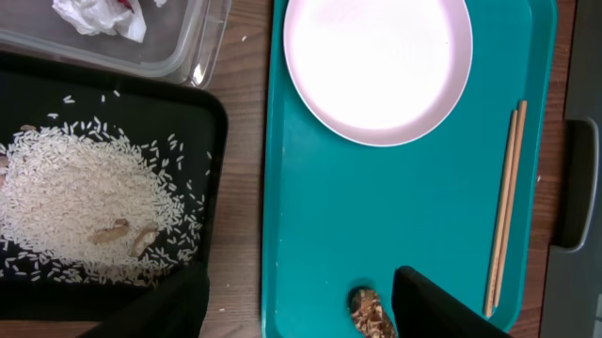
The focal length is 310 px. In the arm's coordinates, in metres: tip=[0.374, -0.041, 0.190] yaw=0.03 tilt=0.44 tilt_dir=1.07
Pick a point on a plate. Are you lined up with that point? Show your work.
Plate: at (379, 52)
Going straight down, the gripper lands at: (251, 189)
Error right in the image: about 0.123 m
Error up in the image: about 0.132 m
Image right, in the arm's axes = (cos(yaw), sin(yaw)) = (cos(0.03), sin(0.03)) = (1.000, 0.030)
Image up, in the arm's axes = (-sin(yaw), cos(yaw)) = (-0.030, 1.000)
Move = error right * image right + error up * image up = 0.123 * (1.000, 0.030) + 0.132 * (-0.030, 1.000) = (0.119, 0.136) m
Target = tip + move = (0.374, -0.041) + (0.119, 0.136) = (0.493, 0.095) m
Distance to move = sqrt(0.119^2 + 0.136^2) = 0.181 m
Lined up (within 0.02 m)? 0.181 >= 0.02, so no
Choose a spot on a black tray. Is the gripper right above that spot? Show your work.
Black tray: at (157, 109)
Going straight down, the gripper lands at: (251, 189)
Error right in the image: about -0.080 m
Error up in the image: about 0.070 m
Image right, in the arm's axes = (cos(yaw), sin(yaw)) = (cos(0.03), sin(0.03)) = (1.000, 0.030)
Image up, in the arm's axes = (-sin(yaw), cos(yaw)) = (-0.030, 1.000)
Move = error right * image right + error up * image up = -0.080 * (1.000, 0.030) + 0.070 * (-0.030, 1.000) = (-0.082, 0.068) m
Target = tip + move = (0.374, -0.041) + (-0.082, 0.068) = (0.292, 0.027) m
Distance to move = sqrt((-0.082)^2 + 0.068^2) = 0.107 m
Lined up (within 0.02 m)? 0.107 >= 0.02, so no
